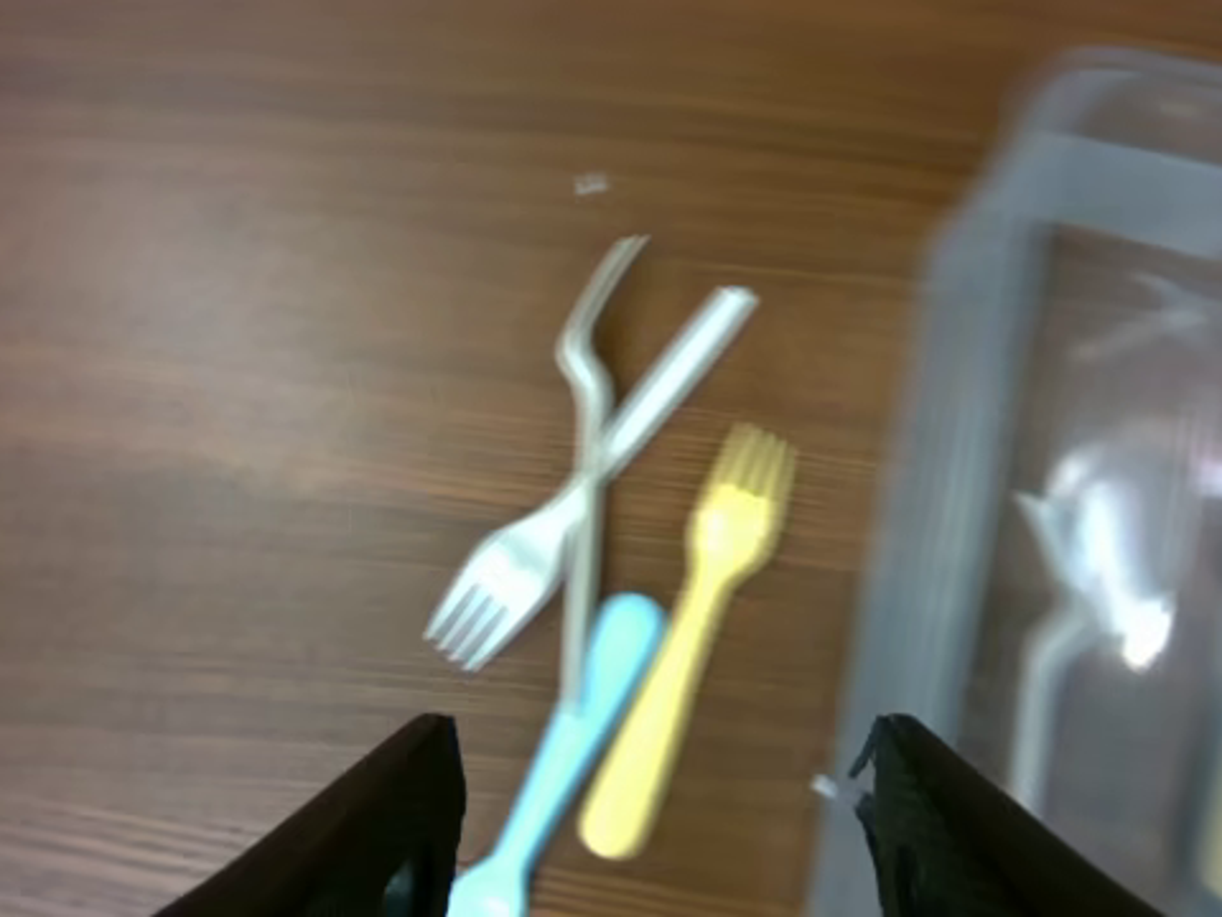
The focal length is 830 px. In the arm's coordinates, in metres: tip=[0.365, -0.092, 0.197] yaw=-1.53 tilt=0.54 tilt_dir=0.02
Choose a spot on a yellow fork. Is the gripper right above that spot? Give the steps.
Yellow fork: pixel (737, 518)
Spot straight below the gripper: (661, 601)
Error right in the picture ~ 0.026 m
Error up in the picture ~ 0.030 m
Picture right, in the arm's axes = (cos(yaw), sin(yaw)) = (cos(-1.53), sin(-1.53)) = (0.041, -0.999)
Picture up, in the arm's axes = (-sin(yaw), cos(yaw)) = (0.999, 0.041)
Move = error right * picture right + error up * picture up = 0.026 * (0.041, -0.999) + 0.030 * (0.999, 0.041) = (0.031, -0.025) m
Target = tip + move = (0.365, -0.092) + (0.031, -0.025) = (0.396, -0.117) m
Distance to move = sqrt(0.031**2 + (-0.025)**2) = 0.040 m
Lined up (within 0.02 m)? 0.040 >= 0.02, so no
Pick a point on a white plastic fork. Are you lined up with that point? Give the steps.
White plastic fork: pixel (505, 584)
Spot straight below the gripper: (661, 601)
Error right in the picture ~ -0.053 m
Error up in the picture ~ 0.007 m
Picture right, in the arm's axes = (cos(yaw), sin(yaw)) = (cos(-1.53), sin(-1.53)) = (0.041, -0.999)
Picture up, in the arm's axes = (-sin(yaw), cos(yaw)) = (0.999, 0.041)
Move = error right * picture right + error up * picture up = -0.053 * (0.041, -0.999) + 0.007 * (0.999, 0.041) = (0.005, 0.053) m
Target = tip + move = (0.365, -0.092) + (0.005, 0.053) = (0.370, -0.039) m
Distance to move = sqrt(0.005**2 + 0.053**2) = 0.053 m
Lined up (within 0.02 m)? 0.053 >= 0.02, so no
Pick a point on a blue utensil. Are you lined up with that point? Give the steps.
Blue utensil: pixel (612, 666)
Spot straight below the gripper: (661, 601)
Error right in the picture ~ -0.017 m
Error up in the picture ~ -0.021 m
Picture right, in the arm's axes = (cos(yaw), sin(yaw)) = (cos(-1.53), sin(-1.53)) = (0.041, -0.999)
Picture up, in the arm's axes = (-sin(yaw), cos(yaw)) = (0.999, 0.041)
Move = error right * picture right + error up * picture up = -0.017 * (0.041, -0.999) + (-0.021) * (0.999, 0.041) = (-0.022, 0.016) m
Target = tip + move = (0.365, -0.092) + (-0.022, 0.016) = (0.343, -0.076) m
Distance to move = sqrt((-0.022)**2 + 0.016**2) = 0.027 m
Lined up (within 0.02 m)? 0.027 >= 0.02, so no
